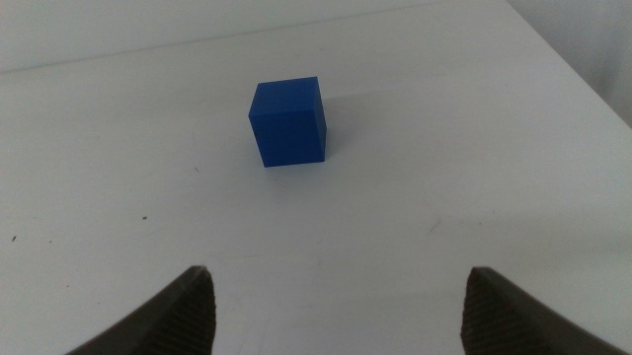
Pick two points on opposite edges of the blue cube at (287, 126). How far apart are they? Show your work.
Actual size: about 6.9 cm
Edge pixels: (283, 81), (292, 163)
Apparent size = sqrt((292 - 283)^2 + (163 - 81)^2) = 82 px
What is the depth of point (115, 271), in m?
0.30
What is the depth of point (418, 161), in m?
0.34
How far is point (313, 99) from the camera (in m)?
0.34
